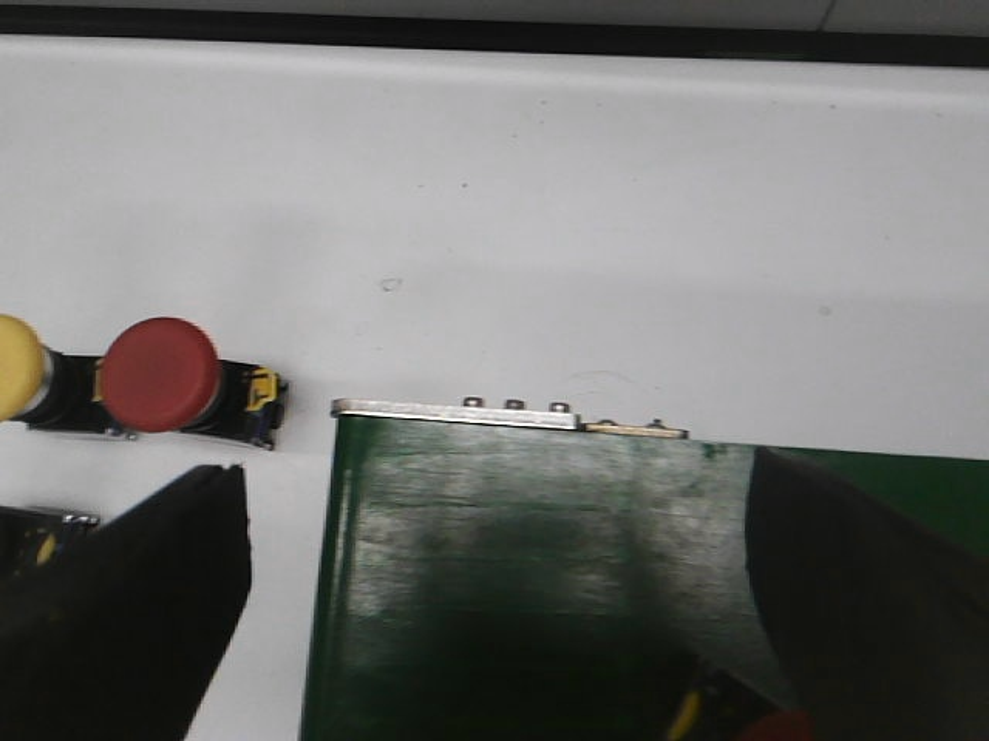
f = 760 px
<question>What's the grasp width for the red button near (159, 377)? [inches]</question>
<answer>Approx. 1.4 inches.</answer>
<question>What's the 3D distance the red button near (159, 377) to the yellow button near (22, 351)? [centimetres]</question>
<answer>Approx. 4.8 centimetres.</answer>
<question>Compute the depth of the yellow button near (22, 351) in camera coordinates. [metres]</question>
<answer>Approx. 0.248 metres.</answer>
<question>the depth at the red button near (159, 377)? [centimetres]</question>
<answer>Approx. 24.2 centimetres.</answer>
